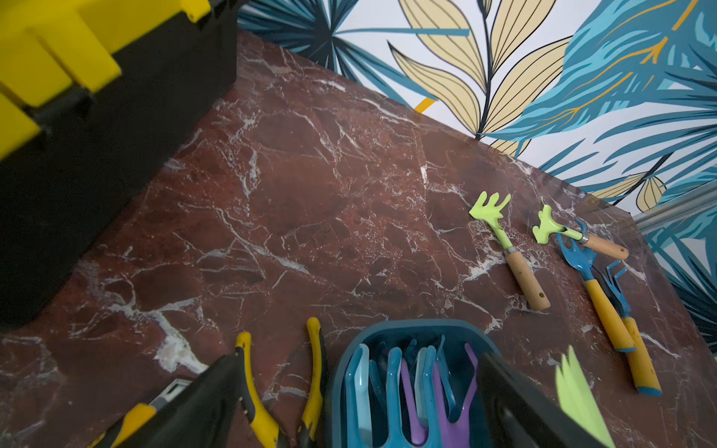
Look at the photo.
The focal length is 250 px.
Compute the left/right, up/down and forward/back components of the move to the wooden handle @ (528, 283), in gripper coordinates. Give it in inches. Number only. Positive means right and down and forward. 9.6, 5.7, 8.6
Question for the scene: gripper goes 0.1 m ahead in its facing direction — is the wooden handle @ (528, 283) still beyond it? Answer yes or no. Yes
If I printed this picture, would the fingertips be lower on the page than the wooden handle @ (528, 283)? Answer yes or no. Yes
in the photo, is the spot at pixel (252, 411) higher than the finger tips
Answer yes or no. No
